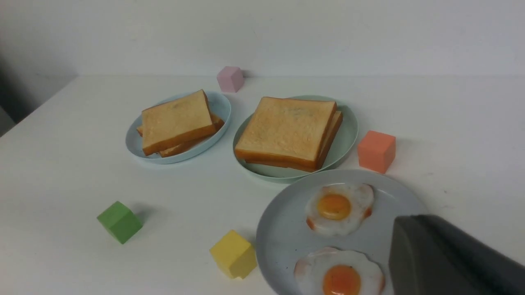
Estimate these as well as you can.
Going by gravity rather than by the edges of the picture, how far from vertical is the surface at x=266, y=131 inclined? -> 82°
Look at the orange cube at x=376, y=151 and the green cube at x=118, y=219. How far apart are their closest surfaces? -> 29.8 cm
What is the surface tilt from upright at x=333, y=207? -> 87°
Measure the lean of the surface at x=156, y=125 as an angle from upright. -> 89°
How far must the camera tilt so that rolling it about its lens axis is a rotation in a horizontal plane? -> 51°
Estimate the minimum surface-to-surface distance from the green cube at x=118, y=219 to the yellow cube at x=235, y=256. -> 14.2 cm
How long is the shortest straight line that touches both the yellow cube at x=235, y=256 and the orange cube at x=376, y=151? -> 17.9 cm
